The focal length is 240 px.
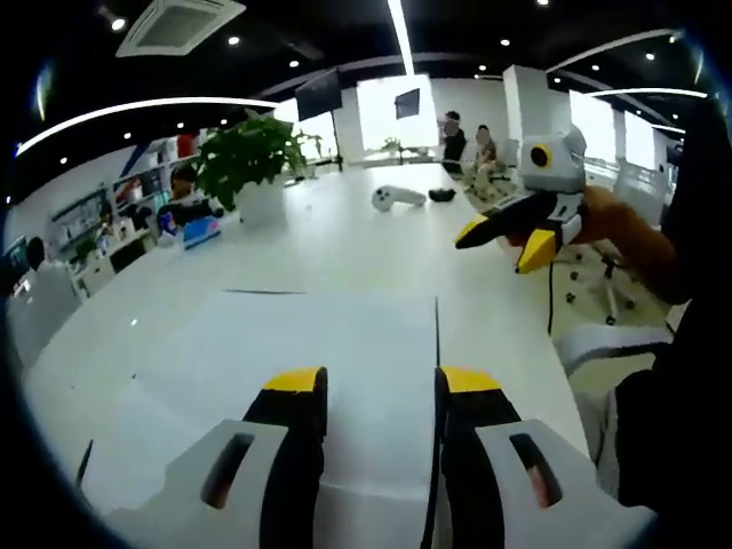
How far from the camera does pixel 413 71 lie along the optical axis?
12.918 ft

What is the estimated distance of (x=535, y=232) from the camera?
0.176m

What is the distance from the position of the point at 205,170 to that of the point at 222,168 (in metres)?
0.056

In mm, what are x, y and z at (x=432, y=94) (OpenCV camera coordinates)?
(1227, -3794, 4201)

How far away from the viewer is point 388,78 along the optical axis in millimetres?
4070

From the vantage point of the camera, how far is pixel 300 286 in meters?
0.298

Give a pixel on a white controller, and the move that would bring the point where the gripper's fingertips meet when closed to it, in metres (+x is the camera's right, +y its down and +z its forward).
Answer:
(397, 197), offset (0.052, -0.219, 0.435)

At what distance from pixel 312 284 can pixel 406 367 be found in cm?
17.6

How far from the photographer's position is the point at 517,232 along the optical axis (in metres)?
0.245

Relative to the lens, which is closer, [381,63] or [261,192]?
[261,192]

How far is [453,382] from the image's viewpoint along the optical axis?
92mm

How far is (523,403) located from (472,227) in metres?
0.178

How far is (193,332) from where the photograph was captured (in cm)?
22.0

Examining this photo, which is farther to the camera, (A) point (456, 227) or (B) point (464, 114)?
(B) point (464, 114)

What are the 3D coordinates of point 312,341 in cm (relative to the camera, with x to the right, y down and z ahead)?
(-5.6, 6.5, 20.2)

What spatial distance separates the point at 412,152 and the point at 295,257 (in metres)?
3.285

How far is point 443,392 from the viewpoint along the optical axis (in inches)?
3.53

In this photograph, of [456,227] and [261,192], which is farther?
[261,192]
